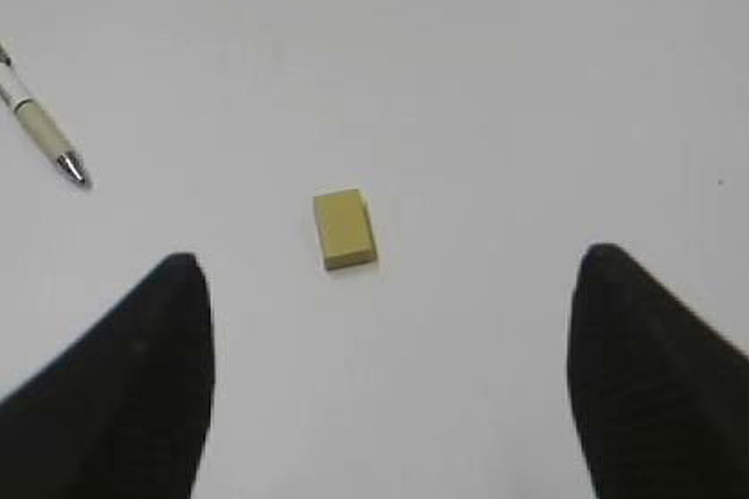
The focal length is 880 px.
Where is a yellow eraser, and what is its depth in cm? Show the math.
Pixel: (339, 213)
Edges: (337, 194), (351, 266)
Size in pixels = √((351 − 337)² + (266 − 194)²) = 73 px
Real size ≈ 3.3 cm
Depth = focal length × real size ÷ size in pixels = 880 × 3.3 ÷ 73 = 39.8 cm
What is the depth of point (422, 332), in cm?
35.9
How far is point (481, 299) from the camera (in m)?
0.367
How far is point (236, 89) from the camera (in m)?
0.435
